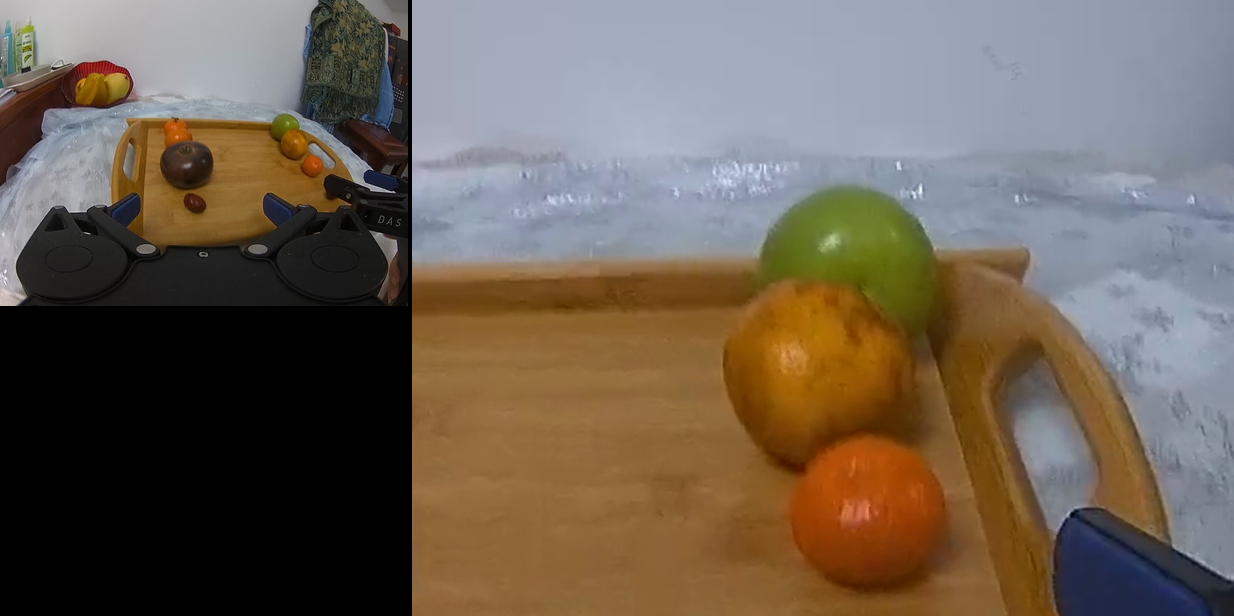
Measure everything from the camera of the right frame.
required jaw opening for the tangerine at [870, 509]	0.037 meters
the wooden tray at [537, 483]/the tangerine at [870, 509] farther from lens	the wooden tray
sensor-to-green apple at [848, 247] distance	0.315 meters
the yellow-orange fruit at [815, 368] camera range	0.268 meters
